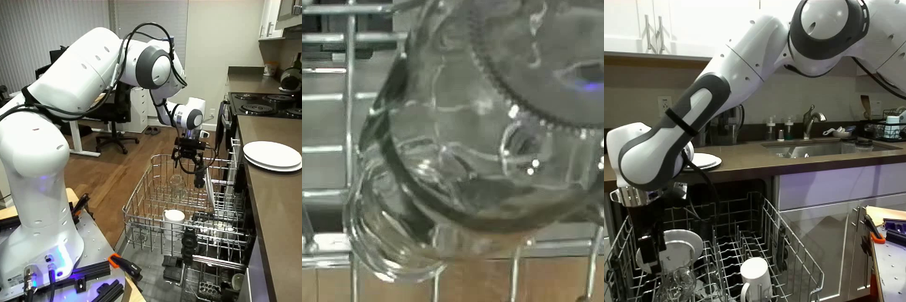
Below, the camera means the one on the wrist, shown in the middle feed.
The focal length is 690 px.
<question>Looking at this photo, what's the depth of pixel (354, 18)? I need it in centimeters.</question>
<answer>Roughly 30.4 cm.</answer>
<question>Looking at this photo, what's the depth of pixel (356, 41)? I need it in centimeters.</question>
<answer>Roughly 31.5 cm.</answer>
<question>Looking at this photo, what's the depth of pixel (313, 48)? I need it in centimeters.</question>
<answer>Roughly 32.2 cm.</answer>
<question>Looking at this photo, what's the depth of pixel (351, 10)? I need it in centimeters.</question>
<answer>Roughly 29.9 cm.</answer>
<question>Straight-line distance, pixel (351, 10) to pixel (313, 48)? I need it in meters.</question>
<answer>Roughly 0.033 m.</answer>
